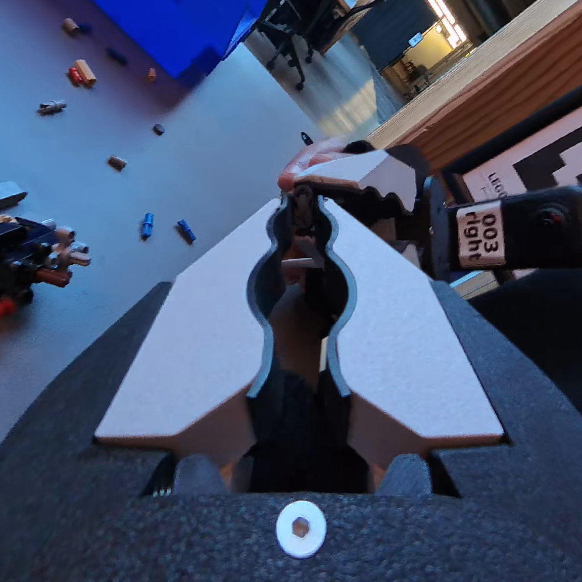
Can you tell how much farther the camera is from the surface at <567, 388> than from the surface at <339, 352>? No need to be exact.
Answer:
about 16 cm
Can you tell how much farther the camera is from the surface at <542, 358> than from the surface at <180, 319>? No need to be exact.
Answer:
about 18 cm
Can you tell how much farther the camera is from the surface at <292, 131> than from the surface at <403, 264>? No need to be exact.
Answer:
about 42 cm
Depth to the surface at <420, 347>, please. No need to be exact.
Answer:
about 8 cm
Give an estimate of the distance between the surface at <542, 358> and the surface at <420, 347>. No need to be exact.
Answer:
about 23 cm
